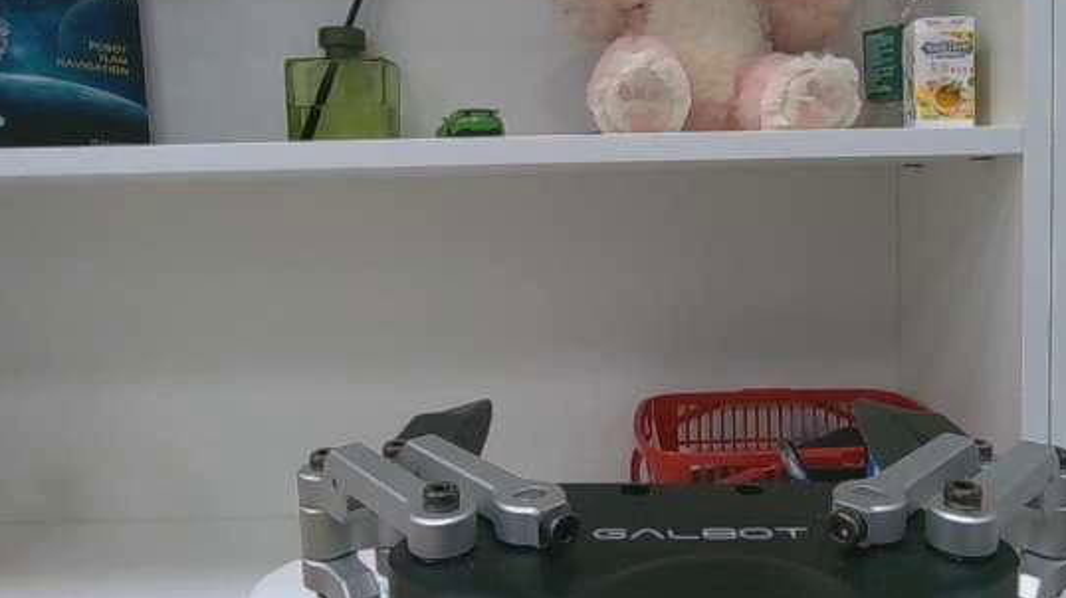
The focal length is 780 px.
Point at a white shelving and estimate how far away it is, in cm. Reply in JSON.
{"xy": [498, 155], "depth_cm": 49.7}
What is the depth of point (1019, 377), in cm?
51.3
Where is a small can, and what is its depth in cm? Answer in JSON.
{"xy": [938, 46], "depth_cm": 53.3}
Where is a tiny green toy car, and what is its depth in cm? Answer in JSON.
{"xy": [476, 121], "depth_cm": 53.1}
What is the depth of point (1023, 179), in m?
0.501
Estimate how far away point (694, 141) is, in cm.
49.5
